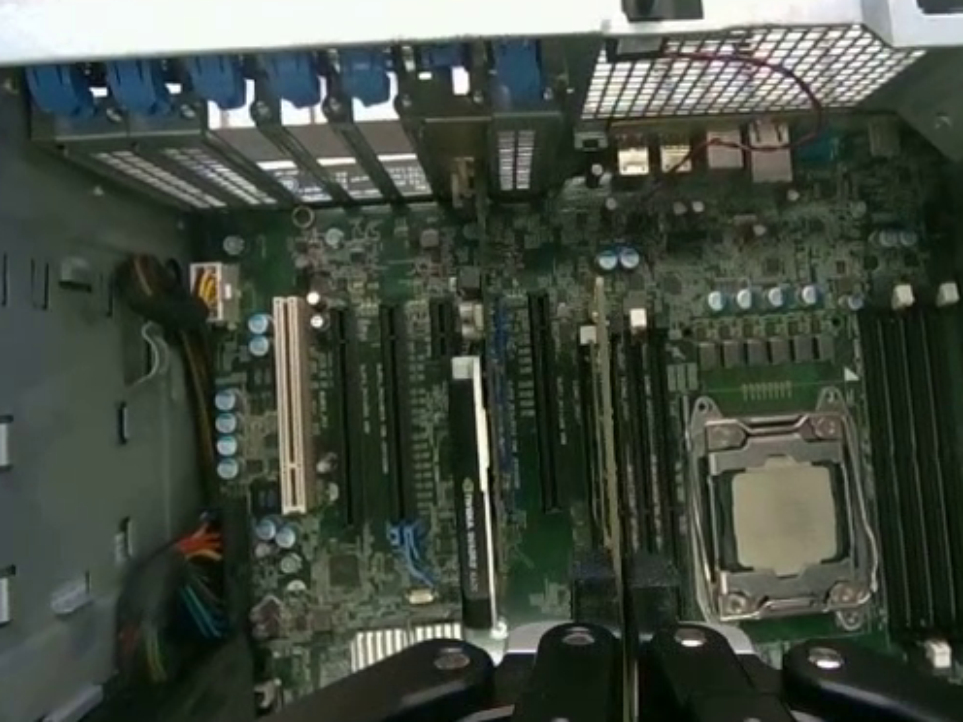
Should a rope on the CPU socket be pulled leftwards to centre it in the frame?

yes

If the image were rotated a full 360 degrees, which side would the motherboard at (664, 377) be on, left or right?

right

